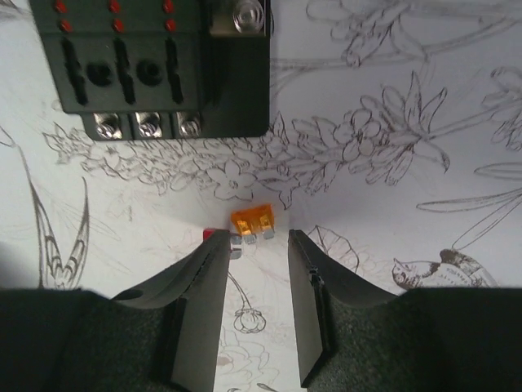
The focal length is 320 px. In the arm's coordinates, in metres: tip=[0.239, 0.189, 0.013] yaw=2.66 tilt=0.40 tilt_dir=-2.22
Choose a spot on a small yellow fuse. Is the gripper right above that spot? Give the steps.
Small yellow fuse: at (254, 220)
Spot straight below the gripper: (251, 233)
Offset right in the image ≈ 0.002 m
Offset up in the image ≈ 0.007 m
Image right, in the arm's axes = (cos(yaw), sin(yaw)) = (cos(2.66), sin(2.66)) = (-0.886, 0.463)
Image up, in the arm's axes = (-sin(yaw), cos(yaw)) = (-0.463, -0.886)
Move = offset right × image right + offset up × image up = 0.002 × (-0.886, 0.463) + 0.007 × (-0.463, -0.886) = (-0.005, -0.005) m
New position = tip + move = (0.239, 0.189) + (-0.005, -0.005) = (0.234, 0.184) m
Distance to move = √((-0.005)² + (-0.005)²) = 0.007 m
Lined up (within 0.02 m)? 0.007 < 0.02, so yes
